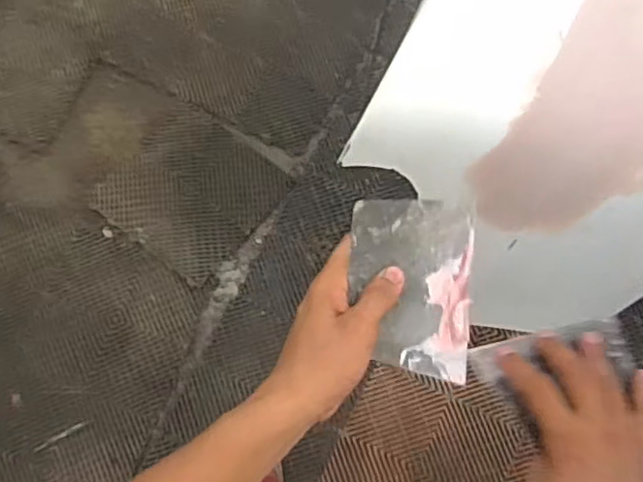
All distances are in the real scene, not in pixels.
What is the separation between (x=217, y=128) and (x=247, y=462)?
1.472 meters

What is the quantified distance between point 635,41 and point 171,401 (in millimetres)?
1219

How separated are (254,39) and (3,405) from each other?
1207 millimetres

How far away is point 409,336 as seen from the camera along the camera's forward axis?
47.6 centimetres

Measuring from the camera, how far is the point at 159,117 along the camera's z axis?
5.972ft

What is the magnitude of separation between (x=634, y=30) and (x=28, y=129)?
5.174 ft

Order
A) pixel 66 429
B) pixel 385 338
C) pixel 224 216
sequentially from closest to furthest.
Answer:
pixel 385 338, pixel 66 429, pixel 224 216

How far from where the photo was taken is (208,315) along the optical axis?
160.2 centimetres

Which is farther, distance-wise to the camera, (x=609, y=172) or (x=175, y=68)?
(x=175, y=68)

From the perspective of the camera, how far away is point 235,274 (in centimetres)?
165.5

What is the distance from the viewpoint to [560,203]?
88.6cm

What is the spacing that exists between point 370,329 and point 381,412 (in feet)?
3.587

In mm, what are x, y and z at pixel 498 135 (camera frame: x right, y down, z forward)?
(210, -122, 777)

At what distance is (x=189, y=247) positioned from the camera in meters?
1.644

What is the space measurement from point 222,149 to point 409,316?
54.06 inches

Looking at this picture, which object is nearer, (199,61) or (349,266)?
(349,266)

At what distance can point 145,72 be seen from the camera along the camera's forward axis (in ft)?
6.133

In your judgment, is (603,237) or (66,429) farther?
(66,429)

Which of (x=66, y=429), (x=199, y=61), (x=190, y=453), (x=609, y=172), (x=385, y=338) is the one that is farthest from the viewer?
(x=199, y=61)

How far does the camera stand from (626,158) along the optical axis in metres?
0.814

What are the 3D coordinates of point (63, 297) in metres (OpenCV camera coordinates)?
(-0.666, 0.149, 1.626)

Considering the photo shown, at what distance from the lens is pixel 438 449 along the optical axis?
144.5 cm

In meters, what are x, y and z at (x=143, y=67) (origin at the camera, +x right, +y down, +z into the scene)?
(-0.506, -0.483, 1.872)
